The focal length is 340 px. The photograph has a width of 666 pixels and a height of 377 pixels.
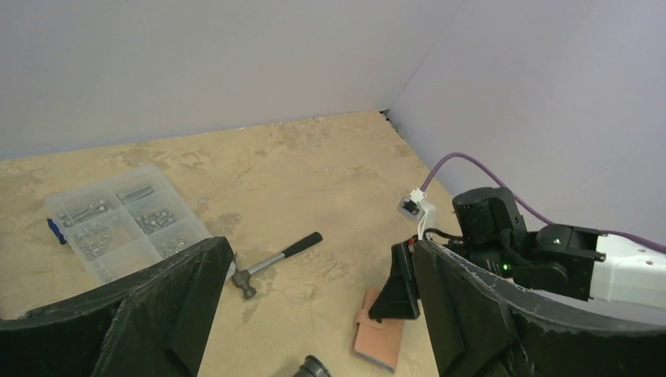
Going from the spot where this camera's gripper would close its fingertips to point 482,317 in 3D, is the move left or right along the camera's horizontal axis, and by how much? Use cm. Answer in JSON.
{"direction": "right", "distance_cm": 4.3}

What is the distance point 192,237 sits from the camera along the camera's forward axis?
0.45 meters

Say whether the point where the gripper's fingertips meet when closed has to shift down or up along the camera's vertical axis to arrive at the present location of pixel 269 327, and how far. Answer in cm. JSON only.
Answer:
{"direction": "down", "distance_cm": 16.0}

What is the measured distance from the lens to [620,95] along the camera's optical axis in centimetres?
58.8

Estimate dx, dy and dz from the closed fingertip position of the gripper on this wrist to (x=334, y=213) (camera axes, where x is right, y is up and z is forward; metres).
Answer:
(0.002, -0.017, 0.486)

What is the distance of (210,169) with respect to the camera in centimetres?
57.5

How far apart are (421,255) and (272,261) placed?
0.40 metres

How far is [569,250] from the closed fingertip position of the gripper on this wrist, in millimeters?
346

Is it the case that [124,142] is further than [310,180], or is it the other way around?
[310,180]

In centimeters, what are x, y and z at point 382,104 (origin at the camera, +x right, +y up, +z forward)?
(12.2, 24.0, 92.5)

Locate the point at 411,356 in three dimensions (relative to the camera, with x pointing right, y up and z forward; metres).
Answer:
(0.114, -0.256, 0.521)

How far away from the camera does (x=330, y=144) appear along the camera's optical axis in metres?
0.75

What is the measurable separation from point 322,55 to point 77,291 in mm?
526

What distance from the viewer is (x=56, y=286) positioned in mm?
381

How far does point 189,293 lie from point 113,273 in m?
0.36

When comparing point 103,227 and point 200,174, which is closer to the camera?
point 103,227

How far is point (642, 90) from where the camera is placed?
56.4 cm

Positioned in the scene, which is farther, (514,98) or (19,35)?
(514,98)

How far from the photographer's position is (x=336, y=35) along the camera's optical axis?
0.62 m

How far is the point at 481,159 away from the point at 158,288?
2.684ft

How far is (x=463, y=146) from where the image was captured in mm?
828

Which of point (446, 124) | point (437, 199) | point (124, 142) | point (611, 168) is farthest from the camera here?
point (446, 124)

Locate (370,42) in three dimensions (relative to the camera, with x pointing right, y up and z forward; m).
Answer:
(0.065, 0.303, 0.686)

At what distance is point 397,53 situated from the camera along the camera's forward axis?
2.524 ft

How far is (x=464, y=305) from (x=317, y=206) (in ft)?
1.76

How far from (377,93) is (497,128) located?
0.30m

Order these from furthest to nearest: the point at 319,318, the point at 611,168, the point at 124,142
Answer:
the point at 611,168 > the point at 124,142 > the point at 319,318
